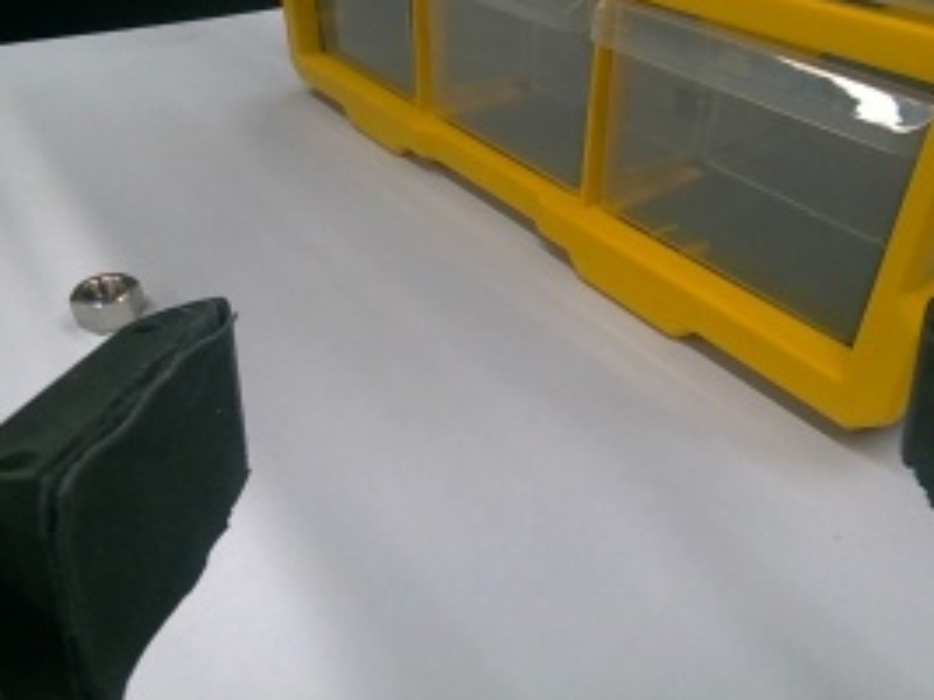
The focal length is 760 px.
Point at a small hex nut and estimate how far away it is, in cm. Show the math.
Position in the image: (110, 302)
Edges: (74, 318), (139, 285)
Span in the image = √((139 − 74)² + (318 − 285)²) = 73 px
Physical span ≈ 2.4 cm
Depth = focal length × physical span / span in the image = 760 × 2.4 / 73 = 25.0 cm
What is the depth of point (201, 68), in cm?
50.3
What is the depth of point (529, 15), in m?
0.279
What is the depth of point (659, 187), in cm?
27.0
